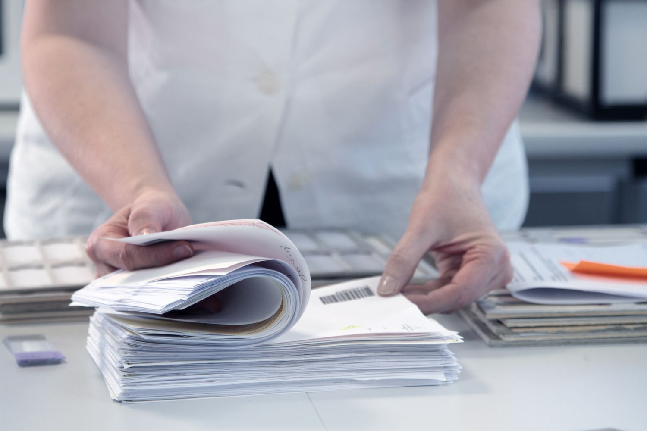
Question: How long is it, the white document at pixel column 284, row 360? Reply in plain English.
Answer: The actual length of the white document at pixel column 284, row 360 is close to 299 mm.

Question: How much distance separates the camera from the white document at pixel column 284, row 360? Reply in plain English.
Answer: Measured from the camera, the white document at pixel column 284, row 360 is 932 mm away.

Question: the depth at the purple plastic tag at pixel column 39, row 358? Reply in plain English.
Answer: The depth of the purple plastic tag at pixel column 39, row 358 is 975 mm.

